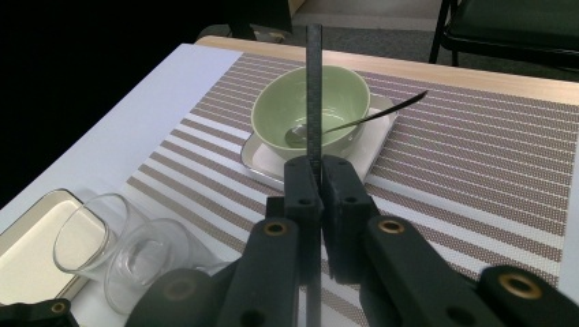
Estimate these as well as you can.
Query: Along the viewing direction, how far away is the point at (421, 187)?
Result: Approx. 289 millimeters.
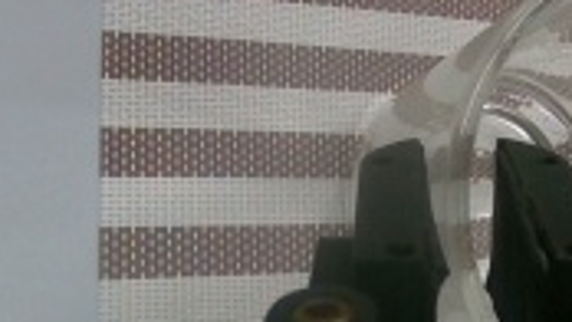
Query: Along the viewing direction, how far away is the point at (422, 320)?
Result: Approx. 78 millimeters.
